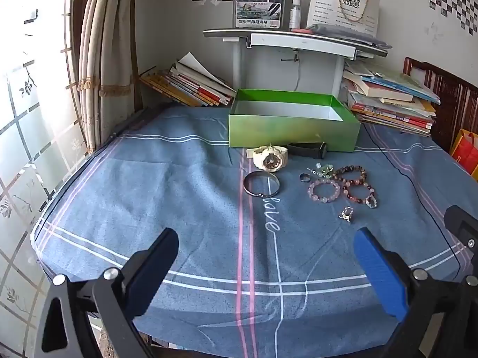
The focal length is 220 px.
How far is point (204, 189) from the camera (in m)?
0.327
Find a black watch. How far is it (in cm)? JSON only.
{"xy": [316, 150], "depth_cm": 40.6}
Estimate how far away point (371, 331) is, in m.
0.171
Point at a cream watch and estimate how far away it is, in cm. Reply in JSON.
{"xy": [269, 158], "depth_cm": 36.7}
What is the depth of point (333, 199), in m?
0.327
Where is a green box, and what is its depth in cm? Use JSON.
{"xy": [263, 117], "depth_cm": 39.9}
